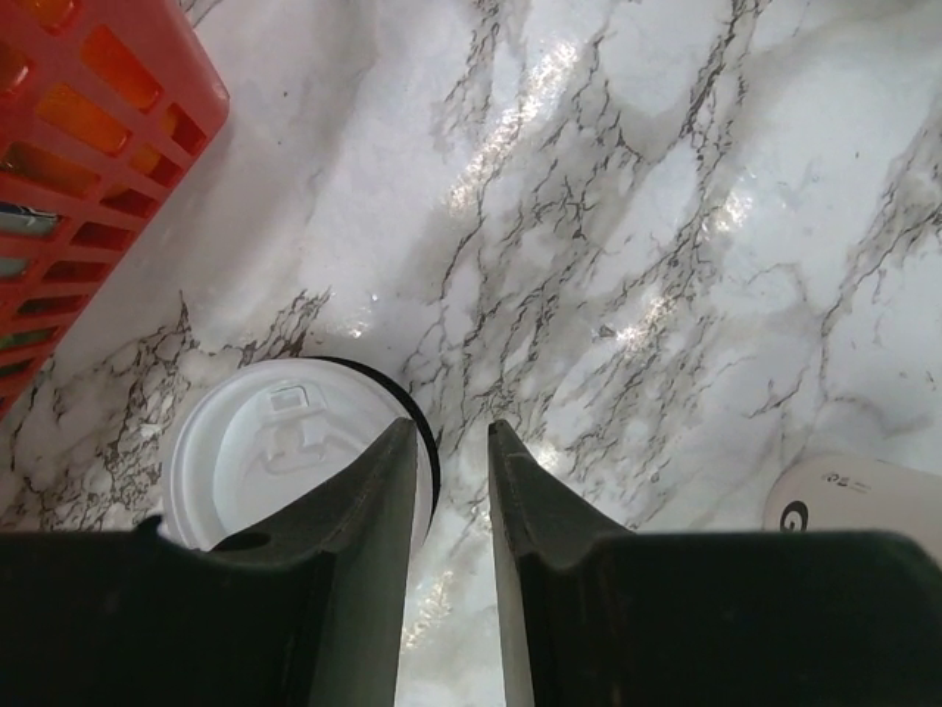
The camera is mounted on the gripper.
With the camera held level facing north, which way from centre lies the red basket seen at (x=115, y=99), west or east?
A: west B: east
A
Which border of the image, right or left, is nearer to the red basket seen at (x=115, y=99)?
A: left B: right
A
